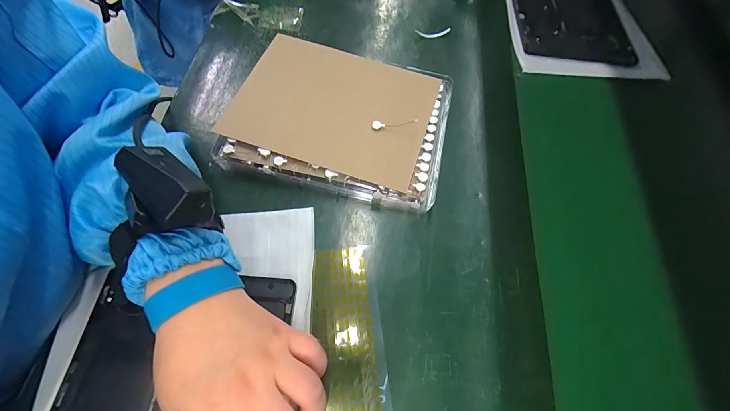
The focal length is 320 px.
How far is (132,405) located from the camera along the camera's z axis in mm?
229

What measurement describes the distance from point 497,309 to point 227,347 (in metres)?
0.212

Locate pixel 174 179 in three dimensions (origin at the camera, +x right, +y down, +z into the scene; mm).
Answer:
(-119, -16, 200)

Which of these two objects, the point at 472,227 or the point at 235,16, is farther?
the point at 235,16

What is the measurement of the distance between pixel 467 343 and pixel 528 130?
395mm

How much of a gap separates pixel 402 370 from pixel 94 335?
240 millimetres

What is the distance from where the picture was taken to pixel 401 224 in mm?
306

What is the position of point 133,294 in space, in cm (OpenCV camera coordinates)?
(-15.6, 6.0, 21.5)

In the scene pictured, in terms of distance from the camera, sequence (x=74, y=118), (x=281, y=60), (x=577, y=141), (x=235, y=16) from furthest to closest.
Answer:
(x=577, y=141) → (x=235, y=16) → (x=281, y=60) → (x=74, y=118)

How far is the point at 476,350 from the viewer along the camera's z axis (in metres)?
0.257

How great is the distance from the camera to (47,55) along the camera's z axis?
22.1cm

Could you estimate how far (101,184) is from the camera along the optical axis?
217 millimetres

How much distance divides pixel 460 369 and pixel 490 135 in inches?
9.46

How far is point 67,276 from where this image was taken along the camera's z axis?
0.244m

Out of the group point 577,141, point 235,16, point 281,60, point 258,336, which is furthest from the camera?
point 577,141

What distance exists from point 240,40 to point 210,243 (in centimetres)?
30.2

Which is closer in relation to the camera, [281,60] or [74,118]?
[74,118]

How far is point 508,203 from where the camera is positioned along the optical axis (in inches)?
12.30

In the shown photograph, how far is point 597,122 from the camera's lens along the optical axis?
1.533ft

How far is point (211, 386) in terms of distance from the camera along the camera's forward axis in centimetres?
18.9

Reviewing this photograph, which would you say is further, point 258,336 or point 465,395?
point 465,395

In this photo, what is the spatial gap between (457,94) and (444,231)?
0.188m

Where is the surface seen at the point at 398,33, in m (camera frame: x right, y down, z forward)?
(0.044, -0.226, 0.421)
